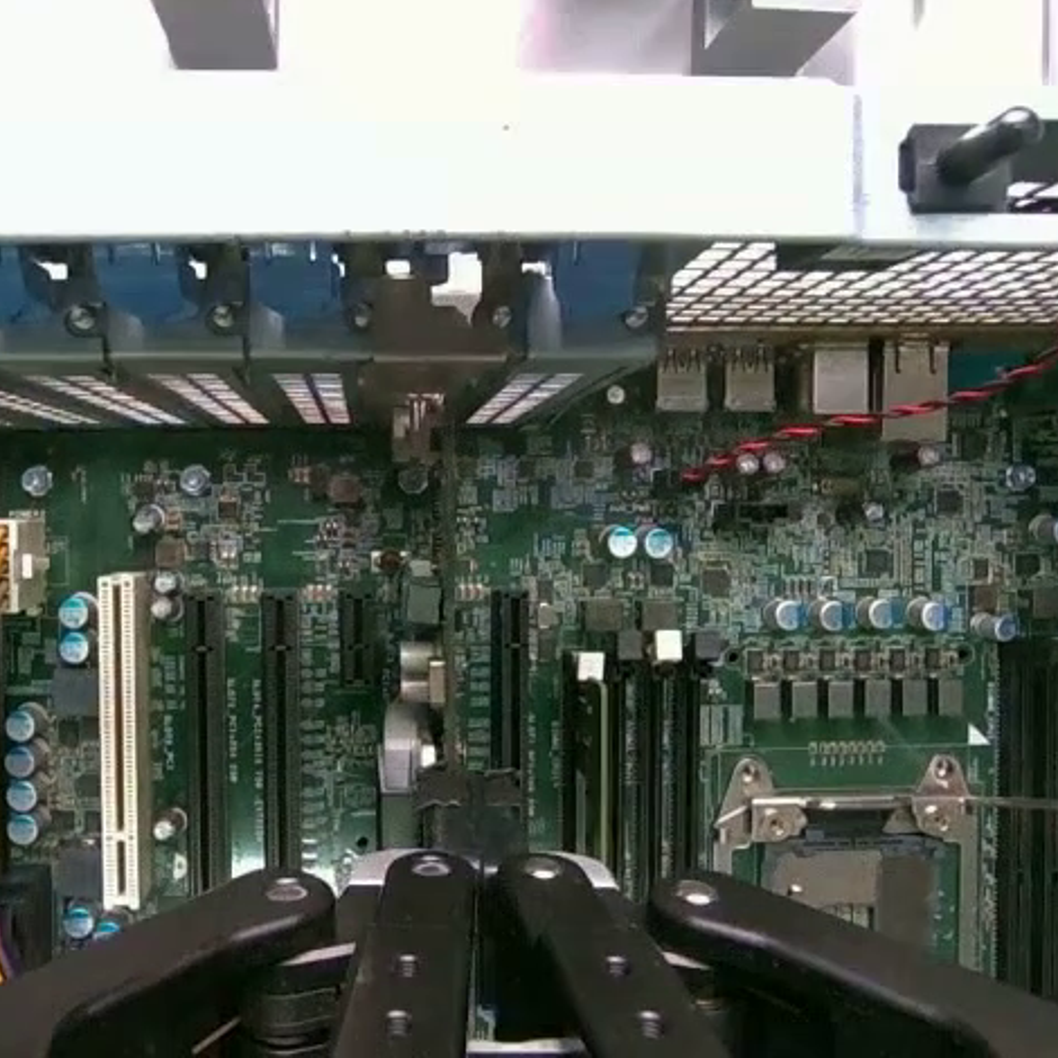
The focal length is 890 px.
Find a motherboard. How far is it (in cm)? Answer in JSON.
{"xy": [723, 674], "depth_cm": 24.3}
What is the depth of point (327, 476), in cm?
23.7
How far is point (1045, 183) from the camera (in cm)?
9.4
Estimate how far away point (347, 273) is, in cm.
12.8
